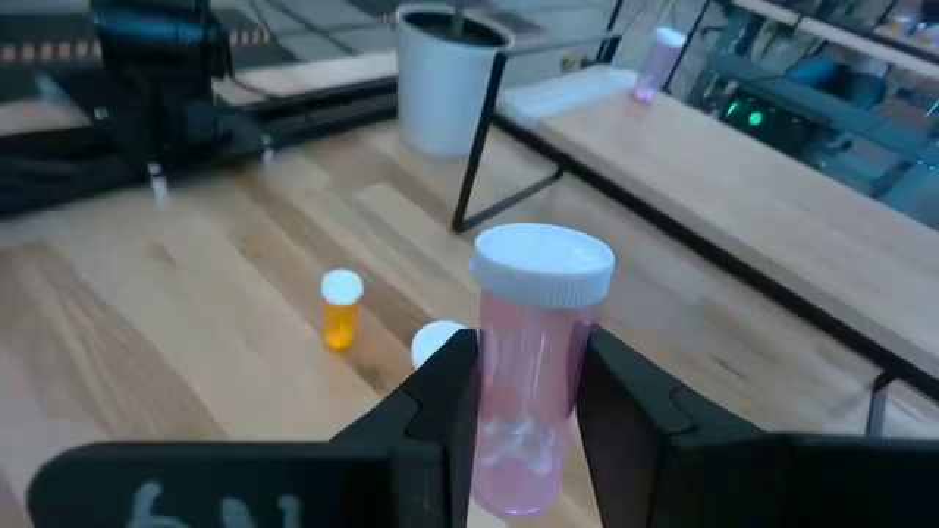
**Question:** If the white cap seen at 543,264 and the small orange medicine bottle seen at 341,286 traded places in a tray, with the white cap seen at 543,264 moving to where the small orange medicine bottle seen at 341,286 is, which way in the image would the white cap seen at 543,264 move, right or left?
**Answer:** left

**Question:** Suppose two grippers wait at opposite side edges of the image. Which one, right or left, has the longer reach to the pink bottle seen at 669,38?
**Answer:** left

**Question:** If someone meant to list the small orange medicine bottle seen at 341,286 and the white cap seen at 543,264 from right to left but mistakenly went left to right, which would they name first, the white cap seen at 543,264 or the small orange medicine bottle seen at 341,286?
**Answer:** the small orange medicine bottle

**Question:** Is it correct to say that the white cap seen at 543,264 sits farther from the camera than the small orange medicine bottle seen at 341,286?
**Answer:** no

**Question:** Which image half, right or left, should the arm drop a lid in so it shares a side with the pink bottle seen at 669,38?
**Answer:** right

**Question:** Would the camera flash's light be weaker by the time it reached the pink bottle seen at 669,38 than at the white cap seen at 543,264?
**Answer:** yes

